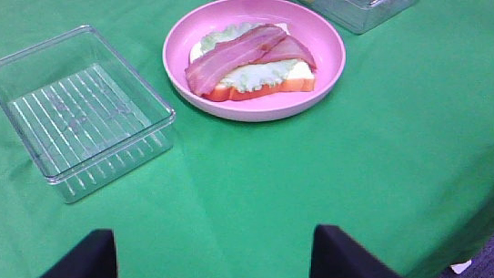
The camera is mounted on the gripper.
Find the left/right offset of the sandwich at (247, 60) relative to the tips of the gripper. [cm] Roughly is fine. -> right by 5
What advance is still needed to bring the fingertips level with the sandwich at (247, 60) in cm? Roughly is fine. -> 41
